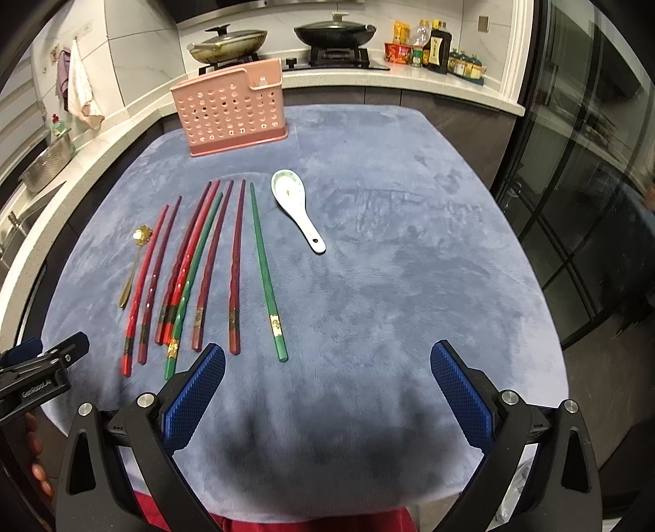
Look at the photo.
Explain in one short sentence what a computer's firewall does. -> A firewall monitors network traffic and blocks connections that its rules don't allow.
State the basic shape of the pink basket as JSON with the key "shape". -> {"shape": "rectangular"}
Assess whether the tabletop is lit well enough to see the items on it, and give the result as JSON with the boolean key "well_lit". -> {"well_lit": true}
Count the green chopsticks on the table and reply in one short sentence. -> There are two green chopsticks on the table.
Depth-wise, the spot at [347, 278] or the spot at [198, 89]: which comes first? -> The spot at [347, 278]
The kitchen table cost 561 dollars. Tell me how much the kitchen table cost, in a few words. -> 561 dollars
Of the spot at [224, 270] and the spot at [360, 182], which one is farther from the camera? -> The spot at [360, 182]
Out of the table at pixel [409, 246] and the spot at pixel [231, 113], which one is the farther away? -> The spot at pixel [231, 113]
